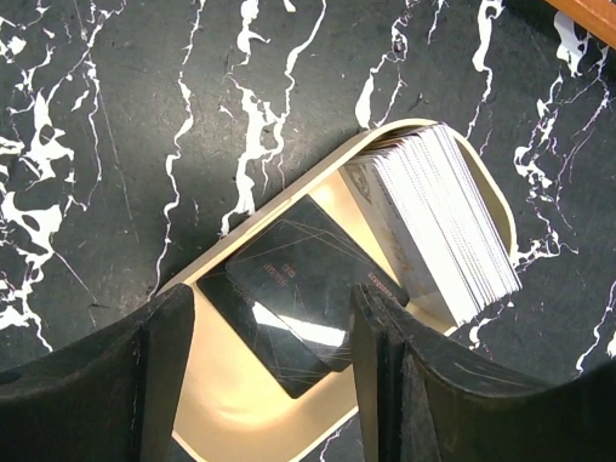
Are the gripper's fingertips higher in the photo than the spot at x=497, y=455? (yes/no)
Yes
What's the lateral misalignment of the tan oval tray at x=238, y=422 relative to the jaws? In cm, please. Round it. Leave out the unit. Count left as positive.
2
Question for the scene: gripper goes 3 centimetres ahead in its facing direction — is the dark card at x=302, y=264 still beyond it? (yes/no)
Yes
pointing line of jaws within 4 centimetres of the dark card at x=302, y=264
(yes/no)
No
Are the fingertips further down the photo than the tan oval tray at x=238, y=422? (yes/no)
No
